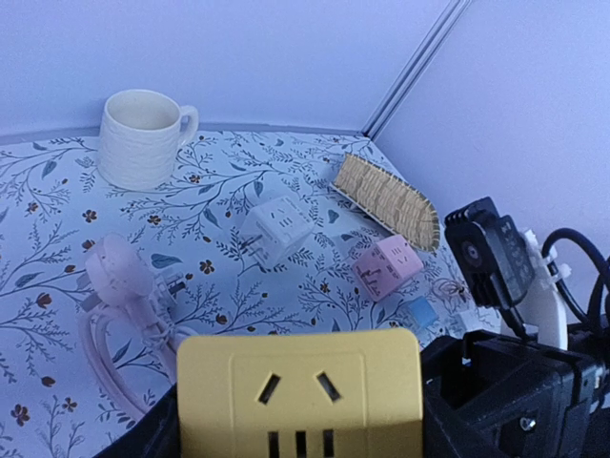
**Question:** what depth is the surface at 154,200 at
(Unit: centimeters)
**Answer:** The surface at 154,200 is at a depth of 35.3 cm.

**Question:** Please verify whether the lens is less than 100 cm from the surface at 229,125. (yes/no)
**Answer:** Yes.

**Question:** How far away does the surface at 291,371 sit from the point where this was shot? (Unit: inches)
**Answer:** Along the camera's viewing axis, the surface at 291,371 is 2.7 in out.

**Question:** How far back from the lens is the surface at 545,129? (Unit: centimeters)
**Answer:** The estimated depth of the surface at 545,129 from the camera is 48.0 cm.

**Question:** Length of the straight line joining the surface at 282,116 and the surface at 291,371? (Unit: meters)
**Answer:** Going straight from the surface at 282,116 to the surface at 291,371 covers 0.593 m.

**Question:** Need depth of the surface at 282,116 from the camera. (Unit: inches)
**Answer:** Measured from the camera, the surface at 282,116 is 24.0 in away.

